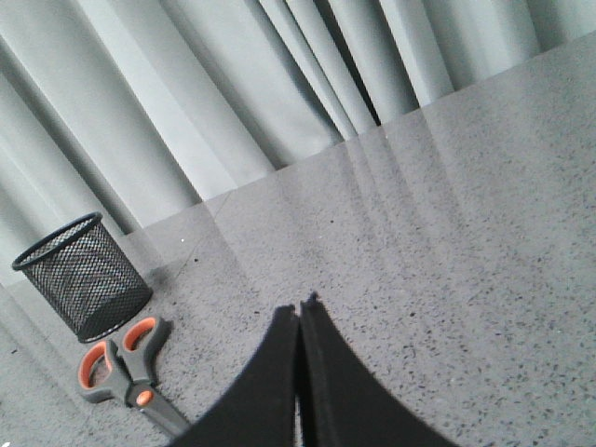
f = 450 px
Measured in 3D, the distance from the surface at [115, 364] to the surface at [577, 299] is 30.9 centimetres.
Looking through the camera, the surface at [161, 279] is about 50.1 centimetres away.
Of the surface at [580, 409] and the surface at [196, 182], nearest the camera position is the surface at [580, 409].
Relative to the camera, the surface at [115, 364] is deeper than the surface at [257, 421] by 28.0 centimetres.
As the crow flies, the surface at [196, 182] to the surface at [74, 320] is 32.2 centimetres.
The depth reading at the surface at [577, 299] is 21.4 centimetres.
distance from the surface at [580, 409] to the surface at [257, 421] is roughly 15.6 centimetres
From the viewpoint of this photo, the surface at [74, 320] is 43.9 centimetres away.
